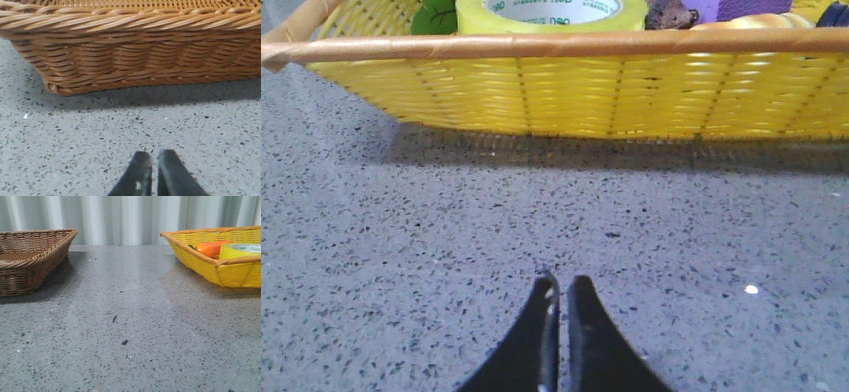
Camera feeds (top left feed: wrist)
Prompt: In the end effector's frame, what's the up/down move from the current aim to the brown basket at pixel (161, 21)? In cm, please.
Response: Up by 4.7 cm.

Prompt: Work out how far left or right the brown basket at pixel (161, 21) is from the claw. In cm, please.
Response: Right by 0.5 cm.

Prompt: how far do the fingers have to go forward to get to the brown basket at pixel (161, 21)
In cm, please.
Response: 8.0 cm.

